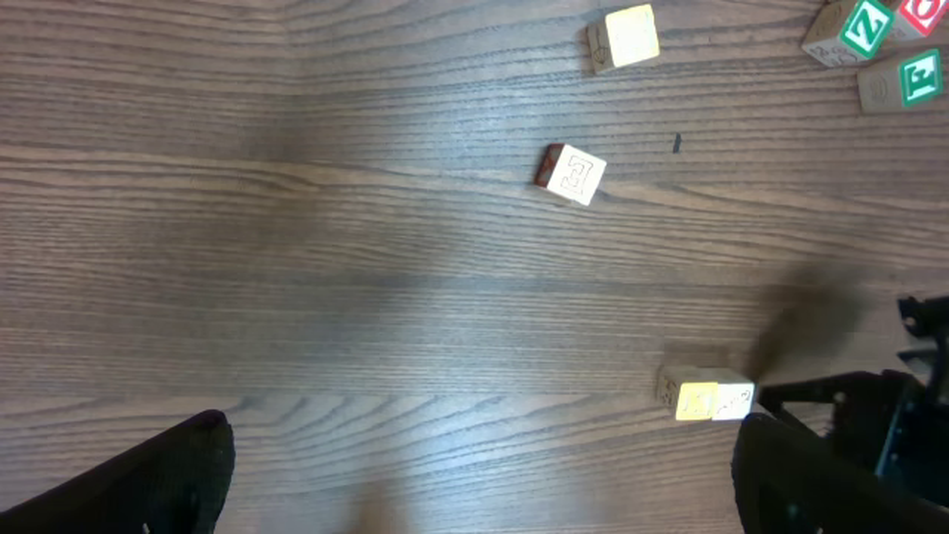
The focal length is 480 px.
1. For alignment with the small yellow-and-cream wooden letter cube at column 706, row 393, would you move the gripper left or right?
right
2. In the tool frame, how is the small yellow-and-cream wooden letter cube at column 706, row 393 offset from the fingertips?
right 16.9 cm, then down 16.6 cm, then forward 20.6 cm
